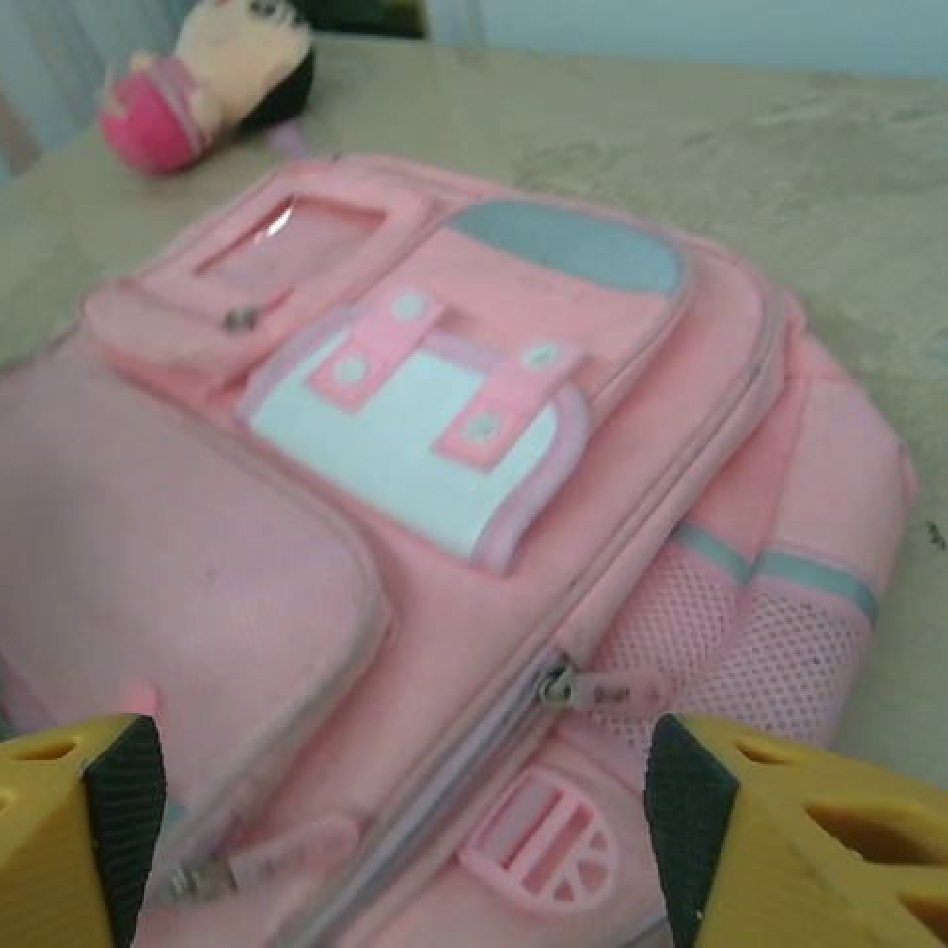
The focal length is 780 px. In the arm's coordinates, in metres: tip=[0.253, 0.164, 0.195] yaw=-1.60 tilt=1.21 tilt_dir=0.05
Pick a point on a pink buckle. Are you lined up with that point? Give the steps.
Pink buckle: at (544, 856)
Where the gripper would land, going straight down: (505, 923)
Offset right in the picture ≈ 0.008 m
Offset up in the picture ≈ 0.020 m
Picture right, in the arm's axes = (cos(yaw), sin(yaw)) = (cos(-1.60), sin(-1.60)) = (-0.029, -1.000)
Picture up, in the arm's axes = (-sin(yaw), cos(yaw)) = (1.000, -0.029)
Move = offset right × picture right + offset up × picture up = 0.008 × (-0.029, -1.000) + 0.020 × (1.000, -0.029) = (0.020, -0.009) m
Goal = tip + move = (0.253, 0.164) + (0.020, -0.009) = (0.273, 0.155) m
Distance to move = √(0.020² + (-0.009)²) = 0.022 m
Lined up (within 0.02 m)? 0.022 ≥ 0.02, so no
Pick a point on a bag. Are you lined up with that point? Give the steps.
Bag: at (425, 455)
Where the gripper would land, going straight down: (505, 923)
Offset right in the picture ≈ -0.014 m
Offset up in the picture ≈ 0.130 m
Picture right, in the arm's axes = (cos(yaw), sin(yaw)) = (cos(-1.60), sin(-1.60)) = (-0.029, -1.000)
Picture up, in the arm's axes = (-sin(yaw), cos(yaw)) = (1.000, -0.029)
Move = offset right × picture right + offset up × picture up = -0.014 × (-0.029, -1.000) + 0.130 × (1.000, -0.029) = (0.130, 0.010) m
Goal = tip + move = (0.253, 0.164) + (0.130, 0.010) = (0.383, 0.174) m
Distance to move = √(0.130² + 0.010²) = 0.130 m
Lined up (within 0.02 m)? 0.130 ≥ 0.02, so no
